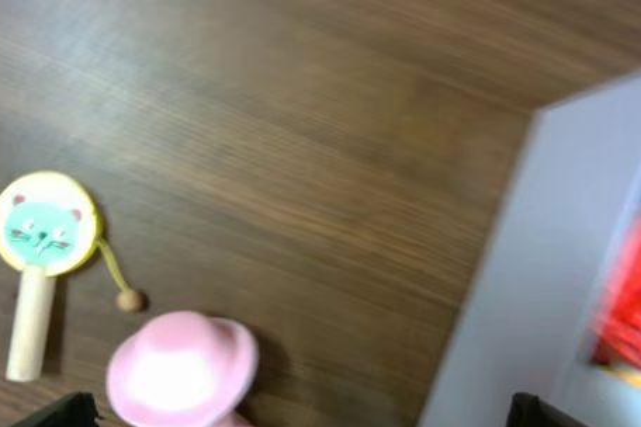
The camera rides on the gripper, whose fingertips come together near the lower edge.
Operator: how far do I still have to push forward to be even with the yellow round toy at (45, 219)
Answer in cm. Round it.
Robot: Ignoring sideways offset, the yellow round toy at (45, 219) is ahead of the fingertips along the approach axis by 13 centimetres.
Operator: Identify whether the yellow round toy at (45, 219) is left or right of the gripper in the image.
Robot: To bring the tool in line with the yellow round toy at (45, 219), nudge it left.
